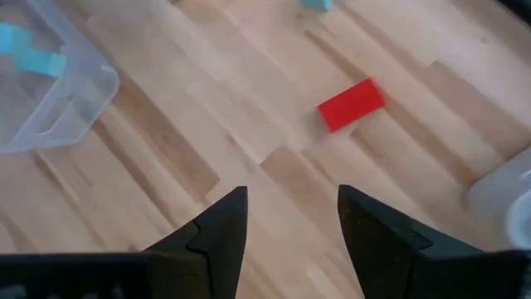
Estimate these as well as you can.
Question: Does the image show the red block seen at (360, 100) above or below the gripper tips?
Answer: above

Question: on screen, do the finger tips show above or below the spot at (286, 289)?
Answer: above

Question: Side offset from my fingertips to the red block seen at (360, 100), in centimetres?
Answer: right: 7.8 centimetres

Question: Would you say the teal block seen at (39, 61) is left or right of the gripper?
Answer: left

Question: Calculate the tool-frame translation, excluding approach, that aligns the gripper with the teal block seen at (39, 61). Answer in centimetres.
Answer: left: 31.2 centimetres / up: 4.2 centimetres

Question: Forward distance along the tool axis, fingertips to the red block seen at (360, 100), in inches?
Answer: around 6.8 inches

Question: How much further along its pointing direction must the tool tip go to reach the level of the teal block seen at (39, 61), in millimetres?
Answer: around 268 millimetres

